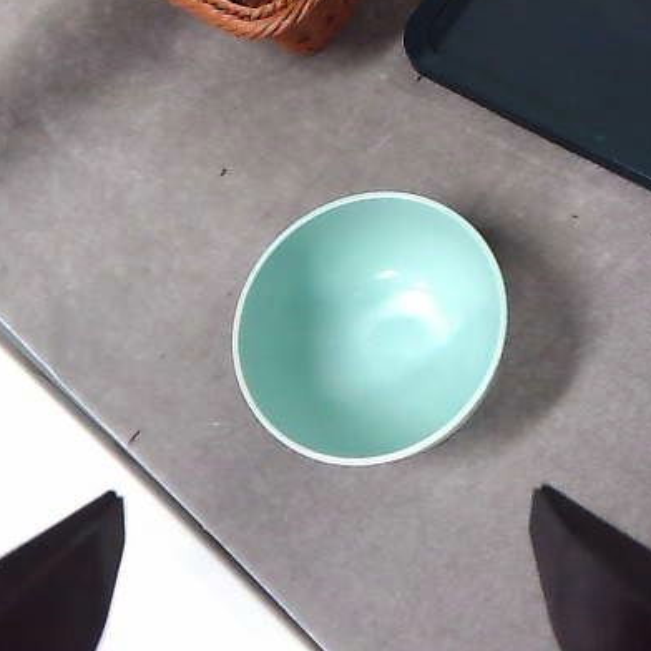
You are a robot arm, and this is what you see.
1. Side offset from my fingertips to the flat black tray at [646, 72]? Measure in millimetres.
152 to the right
2. What is the forward (approach-axis) distance from the jaw tips to the flat black tray at [646, 72]? Measure in millimetres. Number only.
274
